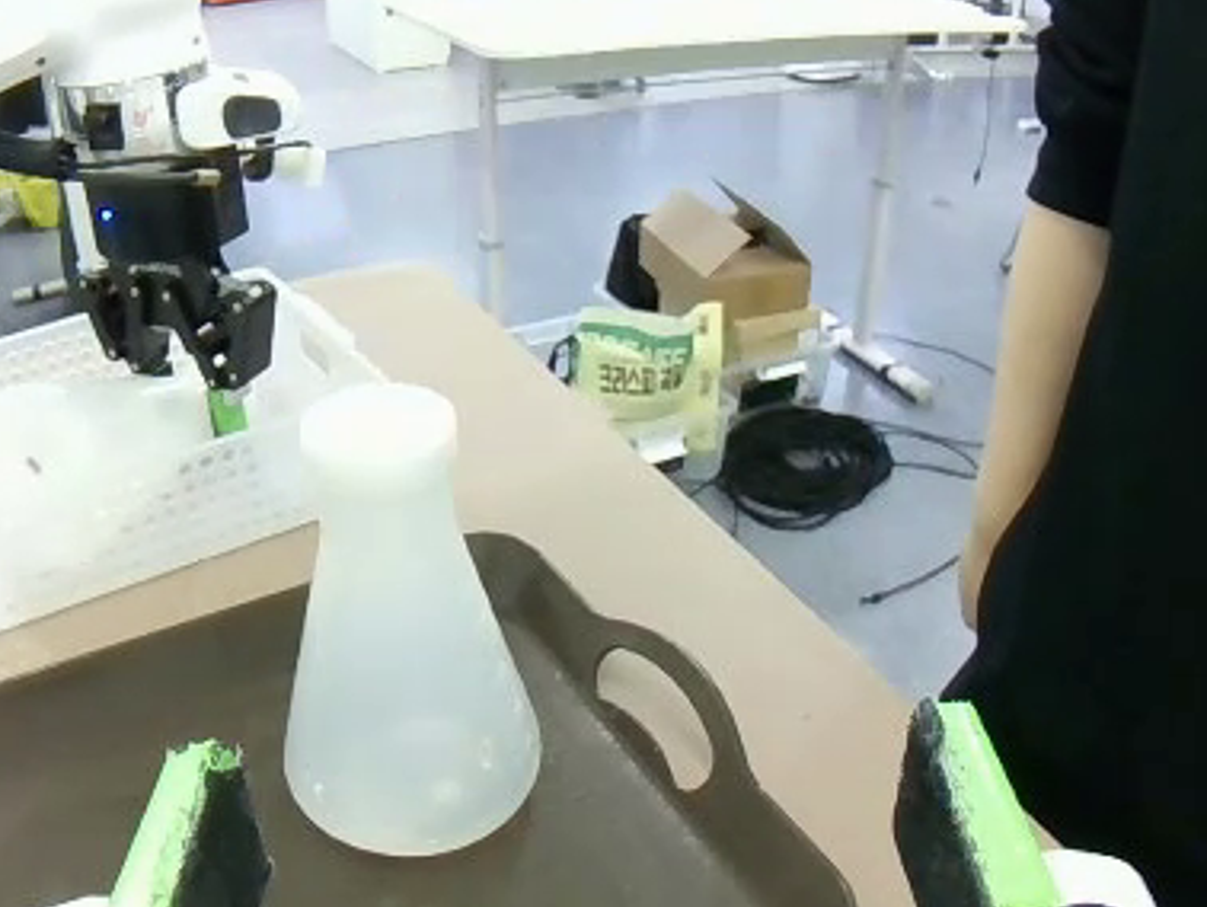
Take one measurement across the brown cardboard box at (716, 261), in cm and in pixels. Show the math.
Physical size ≈ 26.8 cm
Edge pixels: (658, 288), (783, 231)
Size in the image = √((783 - 658)² + (288 - 231)²) = 137 px
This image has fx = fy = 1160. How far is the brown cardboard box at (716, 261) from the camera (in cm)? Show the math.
Distance from the camera = focal length · physical size / size in the image = 1160 · 26.8 / 137 = 226.9 cm
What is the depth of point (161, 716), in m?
0.491
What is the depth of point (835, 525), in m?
2.071
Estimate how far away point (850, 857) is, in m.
0.428
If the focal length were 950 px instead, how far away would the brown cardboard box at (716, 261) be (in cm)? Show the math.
Distance from the camera = focal length · physical size / size in the image = 950 · 26.8 / 137 = 185.8 cm
